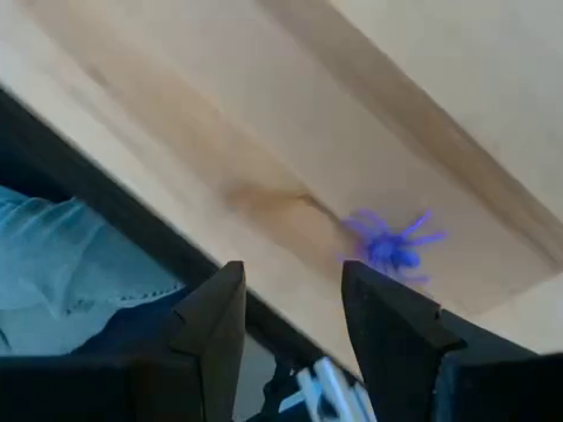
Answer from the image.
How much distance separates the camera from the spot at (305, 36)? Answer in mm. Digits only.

103

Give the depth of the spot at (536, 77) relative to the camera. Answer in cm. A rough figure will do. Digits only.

10

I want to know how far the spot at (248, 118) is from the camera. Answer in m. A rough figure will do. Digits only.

0.12

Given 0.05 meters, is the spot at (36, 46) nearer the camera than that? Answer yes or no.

No

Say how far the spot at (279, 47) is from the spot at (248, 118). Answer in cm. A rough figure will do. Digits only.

2

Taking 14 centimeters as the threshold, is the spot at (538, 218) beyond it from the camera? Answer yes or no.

No

